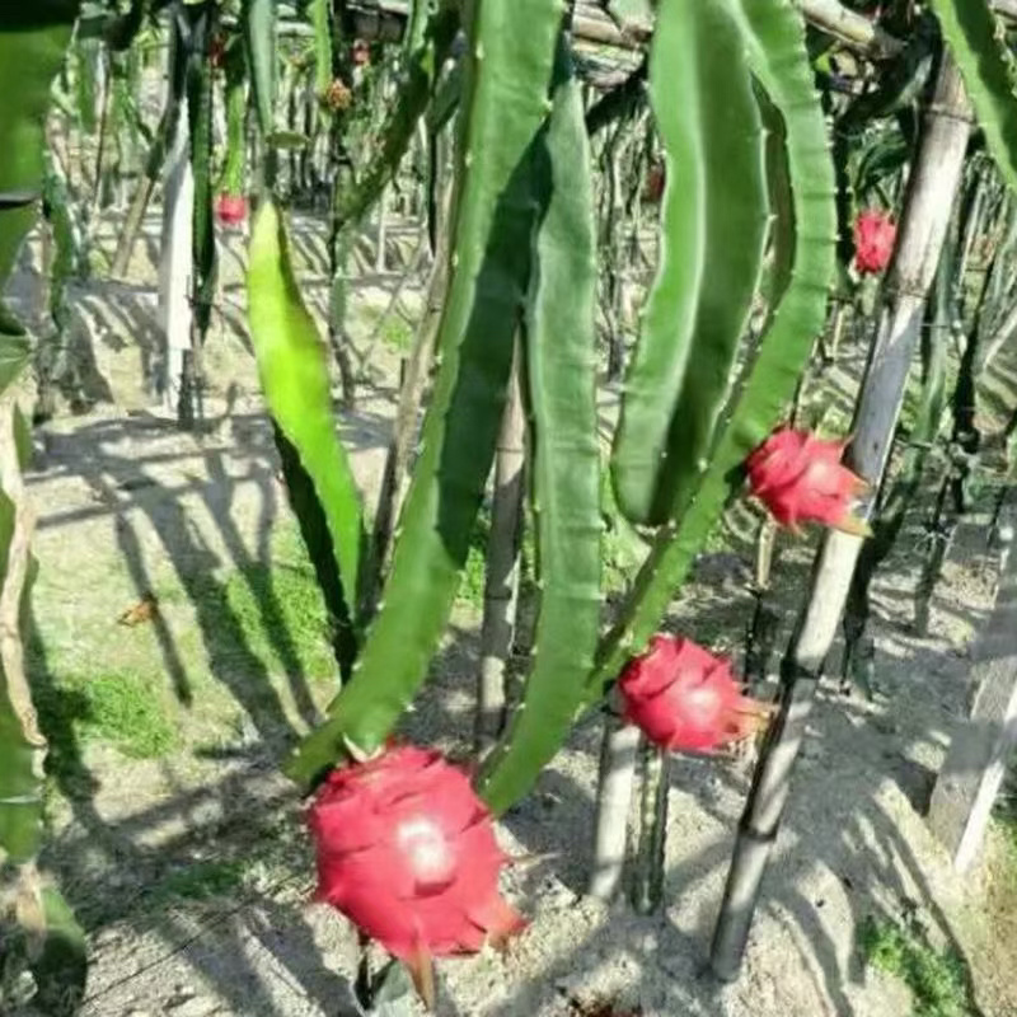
the red dragon fruit at pixel (411,856) distance from lens: 39.6 inches
the red dragon fruit at pixel (411,856) width (real): 3.8 inches
